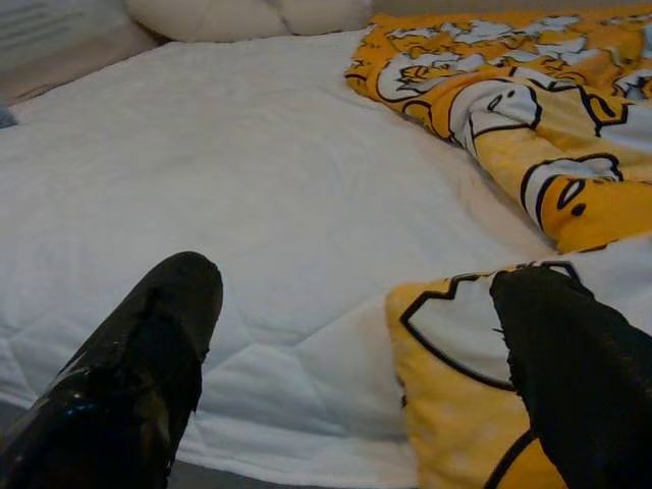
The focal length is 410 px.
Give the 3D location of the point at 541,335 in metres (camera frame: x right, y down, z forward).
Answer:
(0.044, 0.019, 0.082)

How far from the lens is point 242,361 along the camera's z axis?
1.094ft

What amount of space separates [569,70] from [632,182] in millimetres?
454

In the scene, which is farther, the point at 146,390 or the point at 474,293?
the point at 474,293

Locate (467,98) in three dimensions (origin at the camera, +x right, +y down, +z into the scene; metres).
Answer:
(0.170, -0.170, 0.488)

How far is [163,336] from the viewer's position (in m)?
0.07

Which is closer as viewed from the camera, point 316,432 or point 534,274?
point 534,274

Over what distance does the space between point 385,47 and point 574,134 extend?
70.2 cm

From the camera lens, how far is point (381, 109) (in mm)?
682

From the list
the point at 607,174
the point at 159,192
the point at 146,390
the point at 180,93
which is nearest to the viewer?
the point at 146,390

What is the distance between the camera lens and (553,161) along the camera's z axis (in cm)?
37.0

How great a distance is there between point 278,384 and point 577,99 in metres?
0.41

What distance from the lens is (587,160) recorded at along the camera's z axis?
37.0 cm

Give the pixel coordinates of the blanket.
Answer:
[479, 335]

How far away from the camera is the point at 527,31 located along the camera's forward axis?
0.95 metres

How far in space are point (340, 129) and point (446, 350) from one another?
44.2 cm

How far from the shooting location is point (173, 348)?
0.07m

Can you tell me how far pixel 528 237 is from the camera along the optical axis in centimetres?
36.4
